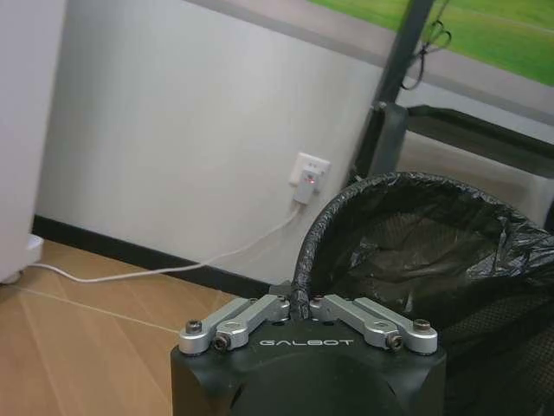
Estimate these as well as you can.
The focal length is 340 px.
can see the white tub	no
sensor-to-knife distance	not in this picture
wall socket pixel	(313, 162)
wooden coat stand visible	no
